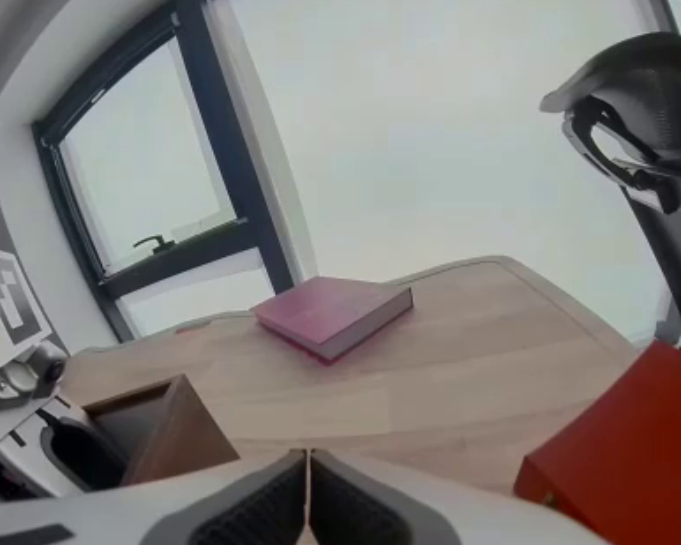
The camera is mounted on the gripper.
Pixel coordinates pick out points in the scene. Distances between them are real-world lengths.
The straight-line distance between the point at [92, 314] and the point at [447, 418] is 1384 mm.
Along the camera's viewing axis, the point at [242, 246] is 861 mm out.
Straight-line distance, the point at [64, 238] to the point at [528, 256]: 1854 mm.
